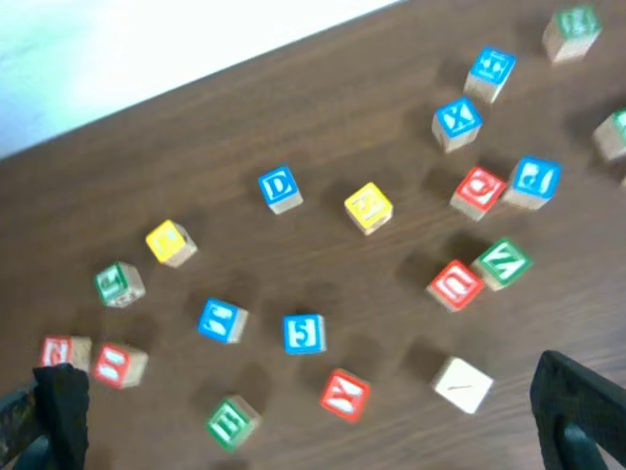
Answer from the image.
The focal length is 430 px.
Prompt: The blue cube at (303, 325) is how far from the camera? Say it as you would aloud.
Response: fourteen inches

Prompt: Please check if the red-lettered cube at (457, 285)'s width goes beyond 2.5 inches.
Response: no

Prompt: The blue cube at (303, 325) less wide than 3 inches?
Response: yes

Prompt: How far does the camera sit from the yellow cube at (367, 204)? Say it as you would aloud.
Response: fourteen inches

Prompt: Tell me if the yellow cube at (367, 204) would slide into a 0.9 inches opening without touching the sides.
Response: no

